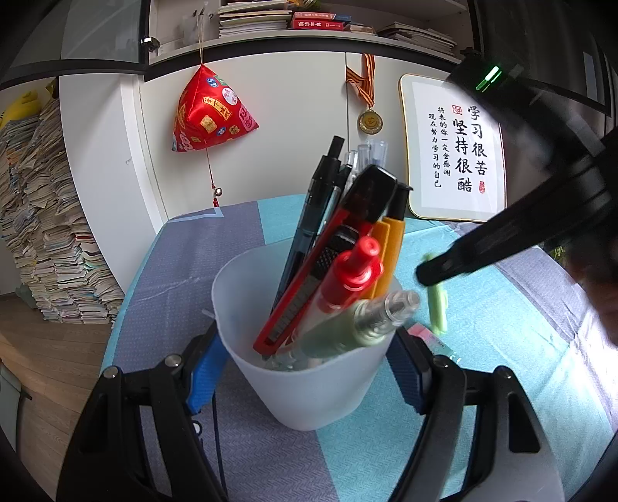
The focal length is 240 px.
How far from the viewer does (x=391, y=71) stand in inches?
18.29

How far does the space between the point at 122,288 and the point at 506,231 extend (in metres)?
0.878

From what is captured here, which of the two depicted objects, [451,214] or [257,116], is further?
[257,116]

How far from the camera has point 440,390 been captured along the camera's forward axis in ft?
0.188

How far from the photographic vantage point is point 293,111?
49.4 cm

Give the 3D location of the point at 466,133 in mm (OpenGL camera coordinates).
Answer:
(248, 189, -282)

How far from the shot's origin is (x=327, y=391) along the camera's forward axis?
3.06 inches

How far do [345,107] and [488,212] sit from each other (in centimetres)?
41.8

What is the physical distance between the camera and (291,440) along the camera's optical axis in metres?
0.109

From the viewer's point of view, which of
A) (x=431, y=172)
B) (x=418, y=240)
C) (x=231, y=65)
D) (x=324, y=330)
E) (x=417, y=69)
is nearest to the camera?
(x=324, y=330)

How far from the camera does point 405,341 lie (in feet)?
0.286

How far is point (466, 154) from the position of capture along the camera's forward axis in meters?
0.289

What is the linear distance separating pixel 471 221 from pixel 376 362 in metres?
0.329

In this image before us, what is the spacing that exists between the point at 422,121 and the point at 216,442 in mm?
432

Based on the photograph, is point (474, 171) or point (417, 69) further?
point (417, 69)

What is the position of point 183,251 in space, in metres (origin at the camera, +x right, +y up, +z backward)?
(-0.165, 0.001, -0.276)

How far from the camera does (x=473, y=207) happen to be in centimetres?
30.4

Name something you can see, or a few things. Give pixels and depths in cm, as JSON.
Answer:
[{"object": "frosted cup", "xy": [309, 379], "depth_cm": 6.7}]
